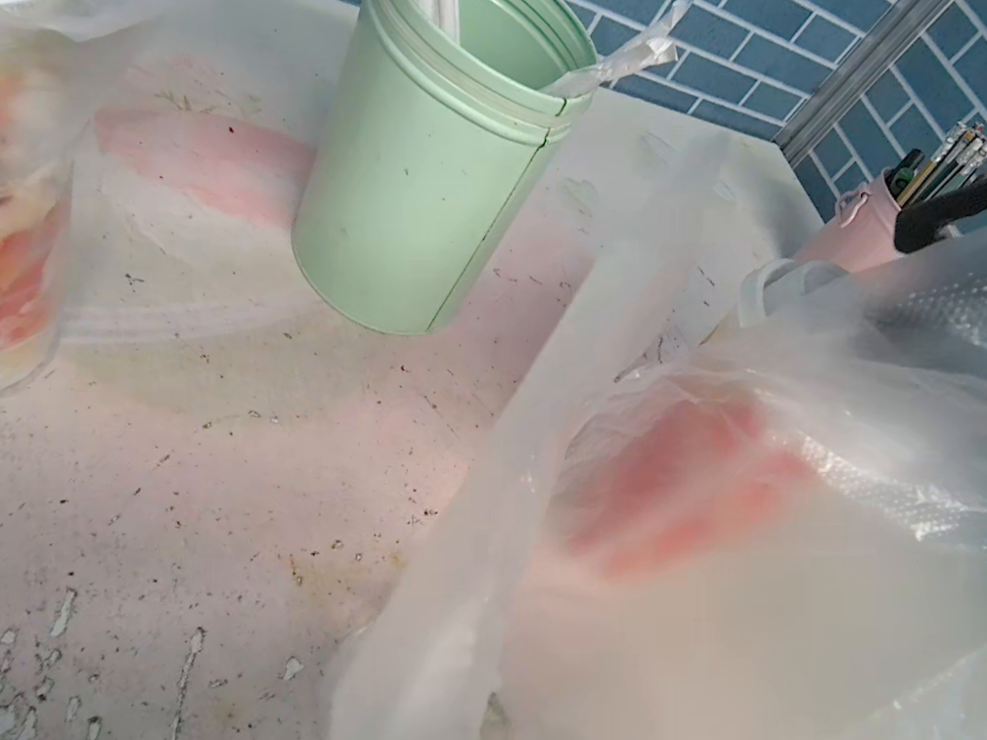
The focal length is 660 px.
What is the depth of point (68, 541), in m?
0.247
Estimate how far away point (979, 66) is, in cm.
71.3
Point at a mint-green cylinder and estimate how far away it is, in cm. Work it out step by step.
Pixel: (442, 132)
Edge pixels: (334, 105), (543, 167)
Size in pixels = √((543 − 334)² + (167 − 105)²) = 218 px
True size ≈ 9.9 cm
Distance from the camera = focal length × true size / size in pixels = 660 × 9.9 / 218 = 30.0 cm
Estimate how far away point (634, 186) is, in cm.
58.9
